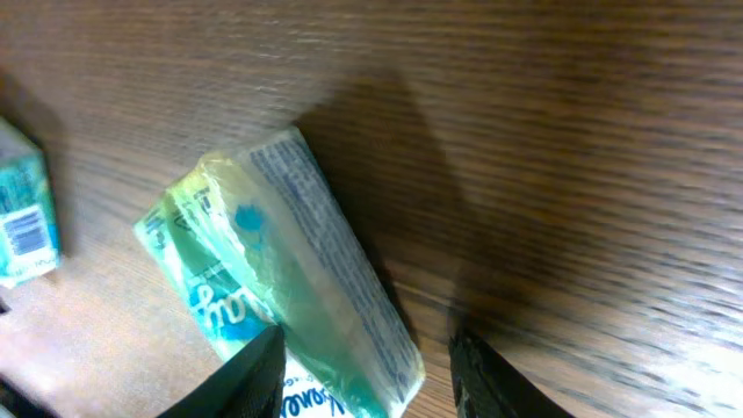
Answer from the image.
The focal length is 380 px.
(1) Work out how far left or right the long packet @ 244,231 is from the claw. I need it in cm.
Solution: left: 2.5 cm
